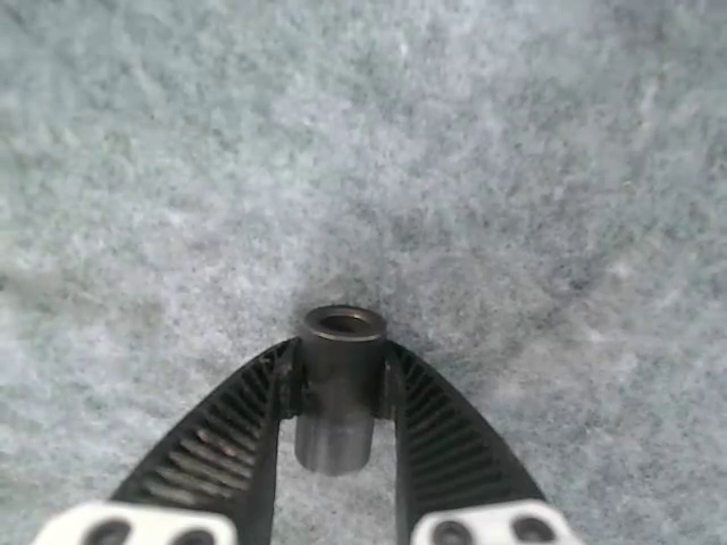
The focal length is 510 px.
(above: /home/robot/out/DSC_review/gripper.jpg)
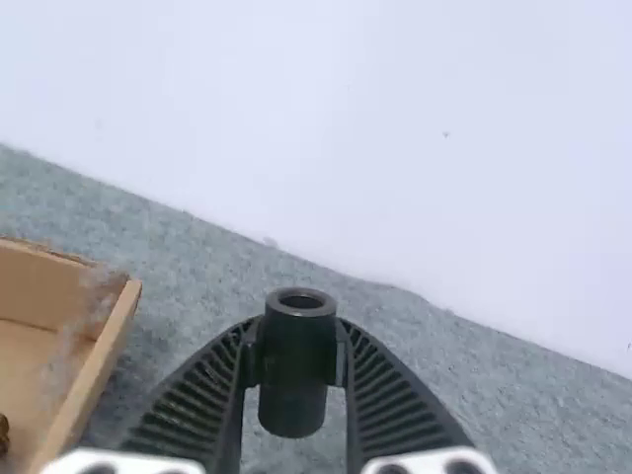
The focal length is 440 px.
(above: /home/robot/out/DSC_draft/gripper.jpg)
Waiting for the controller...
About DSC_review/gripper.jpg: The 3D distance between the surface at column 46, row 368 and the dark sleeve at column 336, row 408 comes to 3 inches.
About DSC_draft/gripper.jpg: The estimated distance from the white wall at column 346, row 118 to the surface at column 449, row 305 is 9 inches.
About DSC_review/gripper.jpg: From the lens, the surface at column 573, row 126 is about 4 inches away.
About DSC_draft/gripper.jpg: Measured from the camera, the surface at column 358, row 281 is 17 inches away.
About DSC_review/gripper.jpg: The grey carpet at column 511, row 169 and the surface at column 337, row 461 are 3 inches apart.
